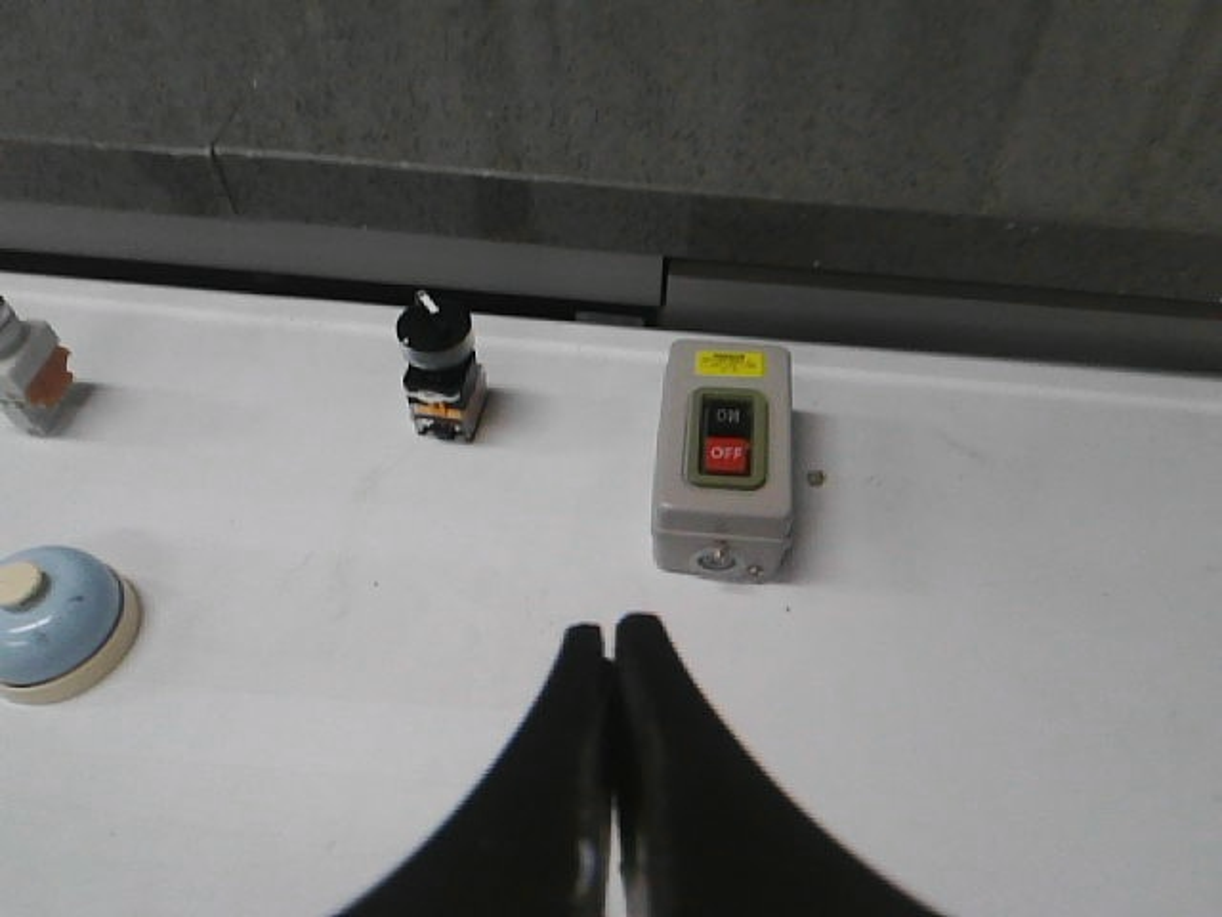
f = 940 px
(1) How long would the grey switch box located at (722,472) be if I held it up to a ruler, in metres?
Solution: 0.107
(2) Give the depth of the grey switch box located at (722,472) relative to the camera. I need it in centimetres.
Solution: 38.9
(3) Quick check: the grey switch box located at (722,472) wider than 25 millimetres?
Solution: yes
